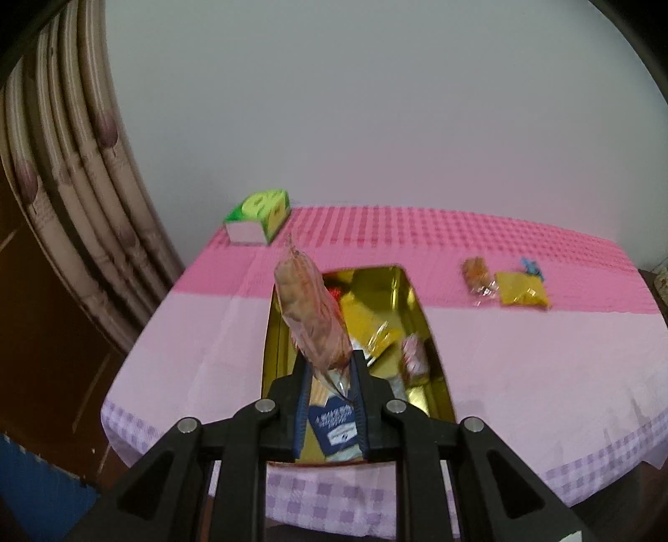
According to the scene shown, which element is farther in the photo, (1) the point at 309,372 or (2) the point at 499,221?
(2) the point at 499,221

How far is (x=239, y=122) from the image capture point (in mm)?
470

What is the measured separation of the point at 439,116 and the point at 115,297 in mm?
1002

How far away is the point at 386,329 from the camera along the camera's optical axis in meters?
0.286

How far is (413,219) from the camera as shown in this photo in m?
0.494

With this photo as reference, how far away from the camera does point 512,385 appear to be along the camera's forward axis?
226mm

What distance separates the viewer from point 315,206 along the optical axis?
0.578 metres

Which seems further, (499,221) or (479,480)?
(499,221)

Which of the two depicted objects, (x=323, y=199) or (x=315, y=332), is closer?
(x=315, y=332)

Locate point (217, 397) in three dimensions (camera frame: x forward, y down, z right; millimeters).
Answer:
(267, 133, -134)

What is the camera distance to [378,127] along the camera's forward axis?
432 mm

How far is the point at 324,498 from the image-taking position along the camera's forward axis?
0.581 ft

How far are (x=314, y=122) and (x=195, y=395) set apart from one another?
0.527m

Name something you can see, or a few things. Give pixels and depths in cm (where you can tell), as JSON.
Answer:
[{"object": "open gold-lined tin", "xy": [274, 334], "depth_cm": 30.1}, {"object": "blue packet", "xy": [336, 425], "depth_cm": 21.6}, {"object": "clear snack packet", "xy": [311, 317]}]

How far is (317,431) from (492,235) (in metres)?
0.464

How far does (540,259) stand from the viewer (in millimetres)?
364

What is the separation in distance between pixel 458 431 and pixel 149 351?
0.418 metres

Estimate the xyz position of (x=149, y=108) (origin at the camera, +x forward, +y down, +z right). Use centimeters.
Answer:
(44.5, -49.4, -49.8)
